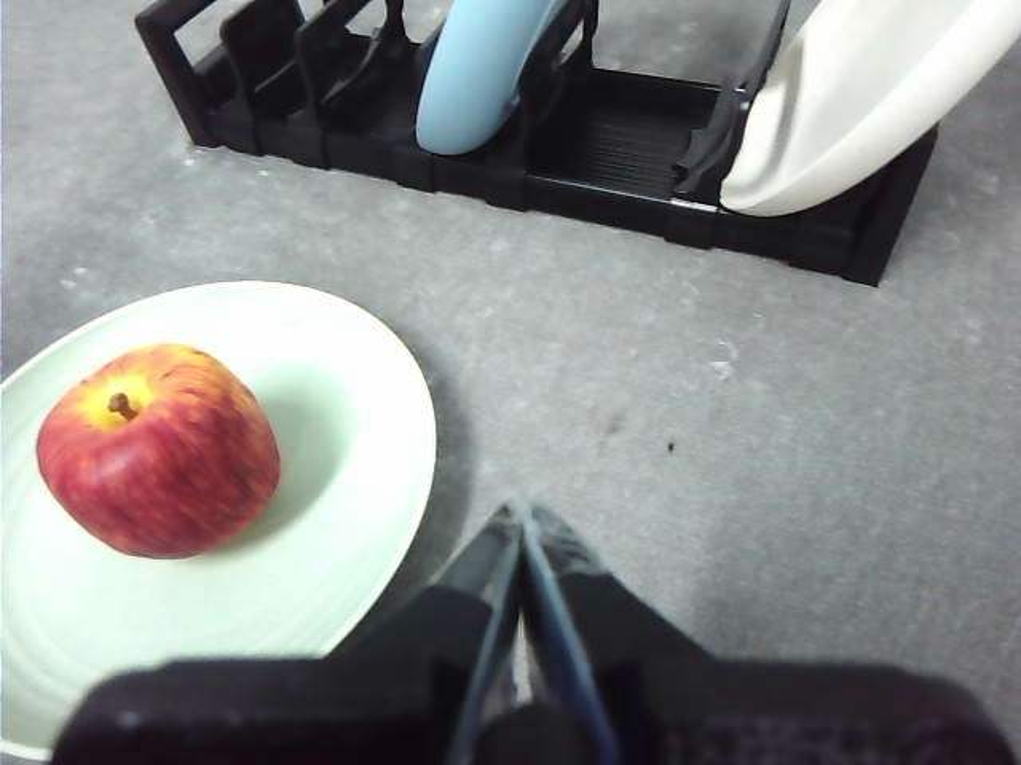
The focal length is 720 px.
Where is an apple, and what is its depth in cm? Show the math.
Position in the image: (157, 450)
Opposite edges: (92, 371), (230, 539)
Span in the image = √((230 − 92)² + (539 − 371)²) = 217 px
Physical span ≈ 7.5 cm
Distance from the camera = focal length × physical span ÷ span in the image = 720 × 7.5 ÷ 217 = 24.9 cm
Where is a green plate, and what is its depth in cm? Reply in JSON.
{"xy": [343, 478], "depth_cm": 28.8}
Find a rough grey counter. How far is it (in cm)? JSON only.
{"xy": [718, 447], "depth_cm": 28.8}
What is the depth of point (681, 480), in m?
0.281
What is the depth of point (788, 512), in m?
0.269
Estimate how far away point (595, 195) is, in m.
0.361
